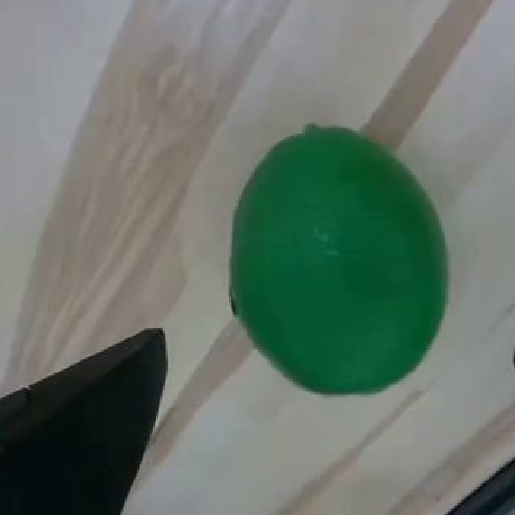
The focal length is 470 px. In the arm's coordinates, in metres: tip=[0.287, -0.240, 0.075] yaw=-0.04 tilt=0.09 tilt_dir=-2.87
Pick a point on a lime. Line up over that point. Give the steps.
Lime: at (337, 260)
Where the gripper would land: (341, 304)
Offset right in the picture ≈ -0.001 m
Offset up in the picture ≈ 0.012 m
Picture right, in the arm's axes = (cos(yaw), sin(yaw)) = (cos(-0.04), sin(-0.04)) = (0.999, -0.040)
Picture up, in the arm's axes = (-sin(yaw), cos(yaw)) = (0.040, 0.999)
Move = offset right × picture right + offset up × picture up = -0.001 × (0.999, -0.040) + 0.012 × (0.040, 0.999) = (-0.001, 0.012) m
Goal = tip + move = (0.287, -0.240) + (-0.001, 0.012) = (0.286, -0.228) m
Distance to move = √((-0.001)² + 0.012²) = 0.012 m
Already lined up (within 0.02 m)? 0.012 < 0.02, so yes
